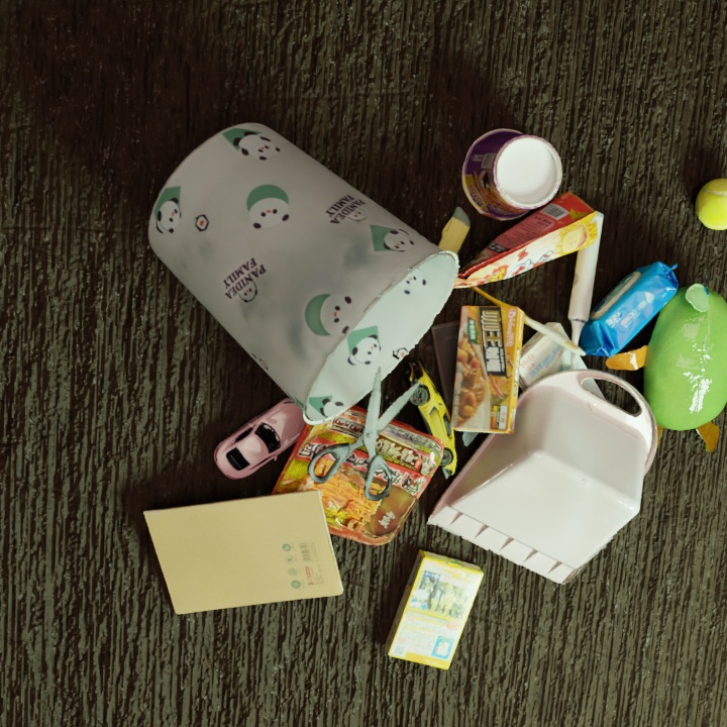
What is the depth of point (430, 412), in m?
1.125
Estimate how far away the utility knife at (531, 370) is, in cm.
117.5
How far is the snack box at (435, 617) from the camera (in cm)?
120.9
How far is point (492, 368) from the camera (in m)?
1.114
